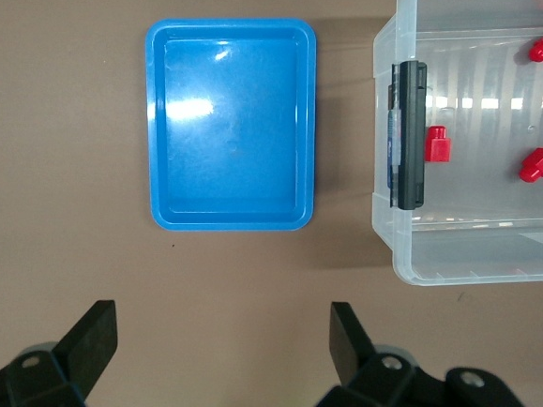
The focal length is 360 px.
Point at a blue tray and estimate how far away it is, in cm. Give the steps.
Position in the image: (231, 82)
Edge pixels: (231, 20), (231, 229)
Apparent span = 229 − 20 = 209 px
Actual span ≈ 32.9 cm
Distance = focal length × actual span ÷ apparent span = 360 × 32.9 ÷ 209 = 56.7 cm
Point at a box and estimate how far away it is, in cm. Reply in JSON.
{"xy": [469, 22], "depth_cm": 56.8}
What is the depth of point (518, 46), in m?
0.584
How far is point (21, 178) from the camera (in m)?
0.611
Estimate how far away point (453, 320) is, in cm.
65.4
